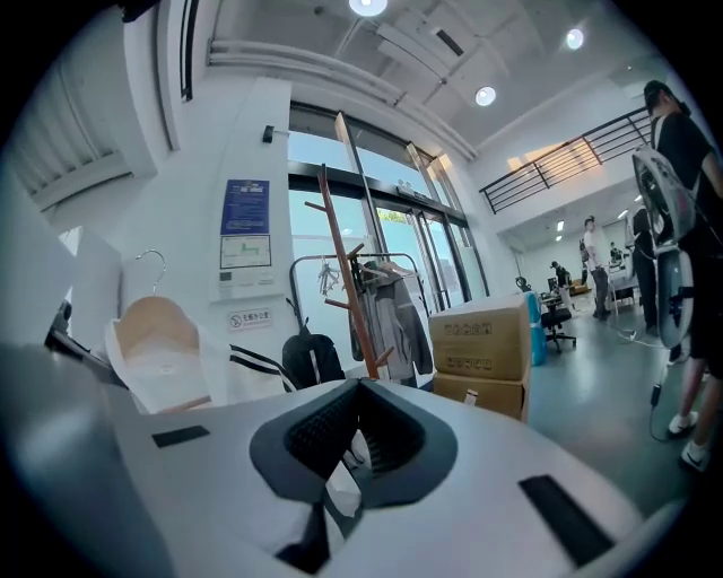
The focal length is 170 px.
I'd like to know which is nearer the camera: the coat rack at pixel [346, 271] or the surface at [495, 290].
the coat rack at pixel [346, 271]
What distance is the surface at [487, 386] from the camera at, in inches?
about 18.8 in
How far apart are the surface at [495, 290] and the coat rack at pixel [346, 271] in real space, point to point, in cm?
about 382.0 cm
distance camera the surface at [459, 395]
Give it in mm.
about 560 mm
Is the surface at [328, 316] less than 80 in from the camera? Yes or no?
yes
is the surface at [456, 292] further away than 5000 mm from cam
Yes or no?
no
